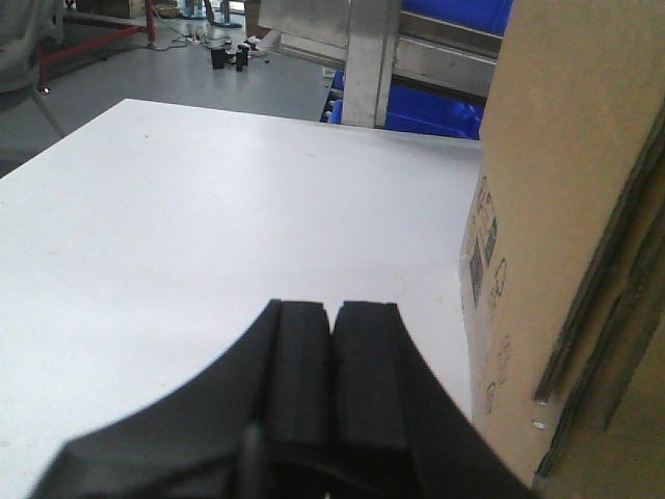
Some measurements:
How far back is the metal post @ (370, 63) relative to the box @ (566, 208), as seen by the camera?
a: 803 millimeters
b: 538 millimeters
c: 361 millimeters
b

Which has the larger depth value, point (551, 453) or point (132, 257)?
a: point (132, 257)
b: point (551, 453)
a

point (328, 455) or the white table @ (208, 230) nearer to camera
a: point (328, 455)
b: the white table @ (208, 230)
a

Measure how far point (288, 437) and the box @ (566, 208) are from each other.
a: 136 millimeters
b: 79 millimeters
a

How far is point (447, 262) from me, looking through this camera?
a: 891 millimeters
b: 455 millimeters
b

